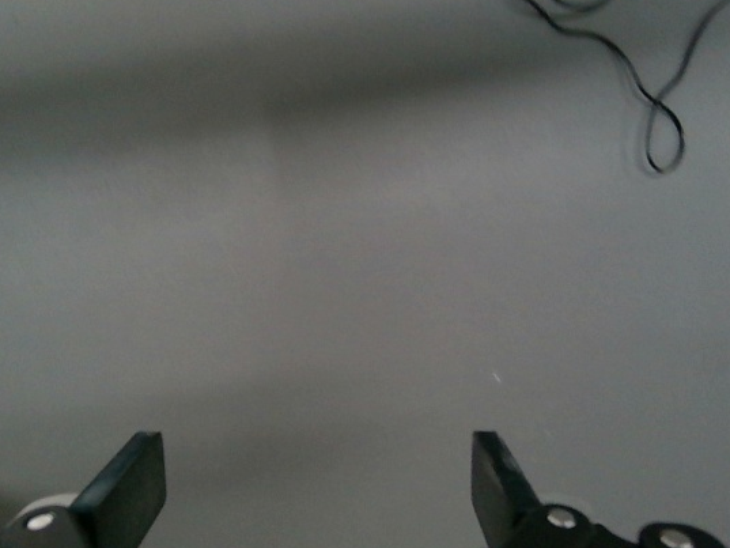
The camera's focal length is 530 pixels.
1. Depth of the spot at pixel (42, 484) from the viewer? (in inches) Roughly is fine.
24 inches
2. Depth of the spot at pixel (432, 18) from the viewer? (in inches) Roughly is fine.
22 inches
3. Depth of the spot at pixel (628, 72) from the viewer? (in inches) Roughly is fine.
22 inches
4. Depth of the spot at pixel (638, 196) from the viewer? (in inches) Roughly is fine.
22 inches
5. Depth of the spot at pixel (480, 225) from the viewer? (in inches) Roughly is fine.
22 inches
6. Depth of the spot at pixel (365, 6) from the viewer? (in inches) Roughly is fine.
22 inches
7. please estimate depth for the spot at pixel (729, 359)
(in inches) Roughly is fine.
23 inches
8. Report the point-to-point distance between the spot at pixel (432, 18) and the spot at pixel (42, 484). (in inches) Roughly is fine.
27 inches
